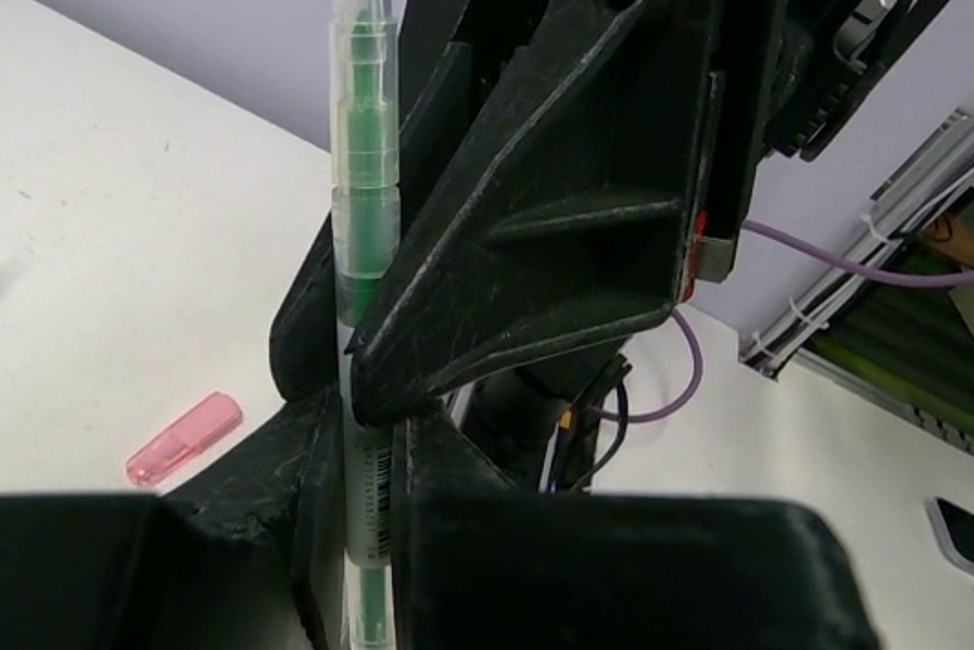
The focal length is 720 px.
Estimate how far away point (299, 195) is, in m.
0.70
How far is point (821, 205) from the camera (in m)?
0.69
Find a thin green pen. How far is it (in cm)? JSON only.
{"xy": [365, 198], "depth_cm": 10.3}
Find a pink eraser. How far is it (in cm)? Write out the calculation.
Position in the image: (215, 418)
Endpoints: (130, 480), (236, 401)
Size in the image = sqrt((236 - 130)^2 + (480 - 401)^2) = 132 px
Actual size ≈ 8.5 cm
Distance = focal length * actual size / size in the image = 720 * 8.5 / 132 = 46.4 cm
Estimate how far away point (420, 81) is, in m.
0.13
